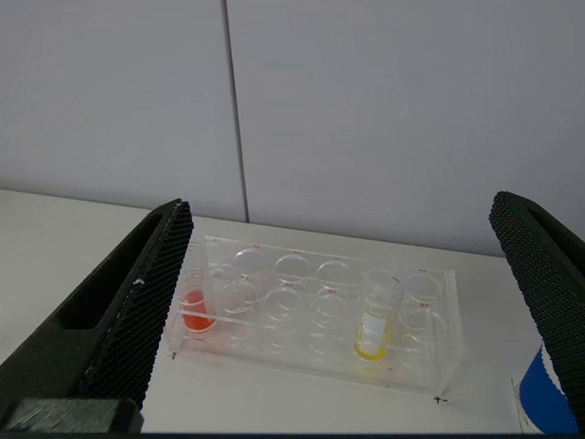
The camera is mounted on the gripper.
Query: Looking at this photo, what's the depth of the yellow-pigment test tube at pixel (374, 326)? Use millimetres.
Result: The depth is 285 mm.
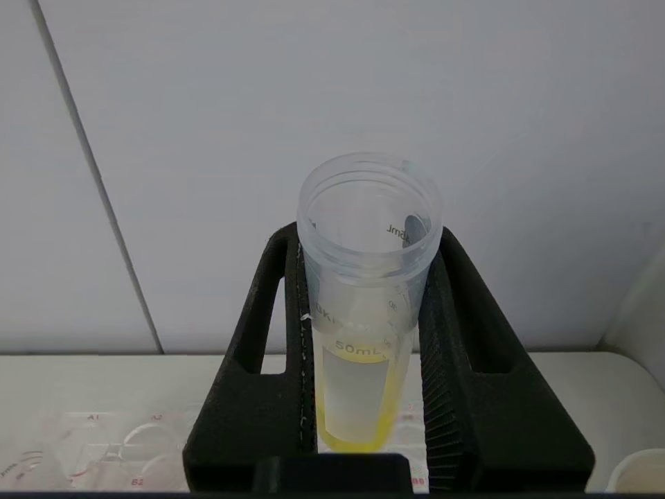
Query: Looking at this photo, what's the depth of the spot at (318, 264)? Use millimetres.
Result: The depth is 104 mm.
